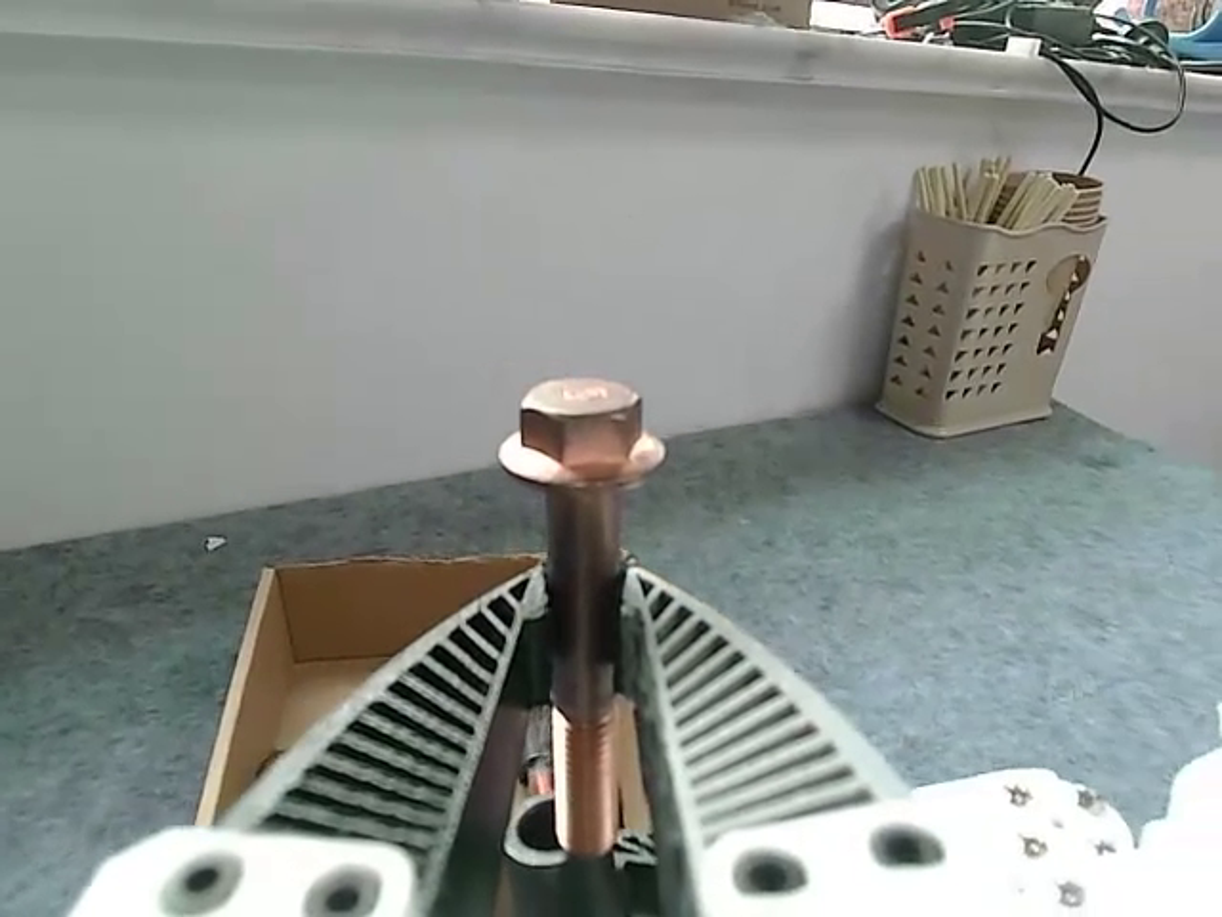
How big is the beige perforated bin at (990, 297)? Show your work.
Physical size ≈ 15.8 cm
Edge pixels: (973, 431), (1006, 231)
Size in the image = sqrt((1006 - 973)^2 + (431 - 231)^2) = 203 px
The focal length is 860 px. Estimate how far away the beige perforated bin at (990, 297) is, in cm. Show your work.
Distance = focal length * physical size / size in the image = 860 * 15.8 / 203 = 66.9 cm
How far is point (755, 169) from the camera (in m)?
0.565
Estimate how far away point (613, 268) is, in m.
0.545
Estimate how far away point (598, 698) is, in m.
0.127
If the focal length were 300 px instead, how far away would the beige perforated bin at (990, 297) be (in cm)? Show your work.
Distance = focal length * physical size / size in the image = 300 * 15.8 / 203 = 23.3 cm
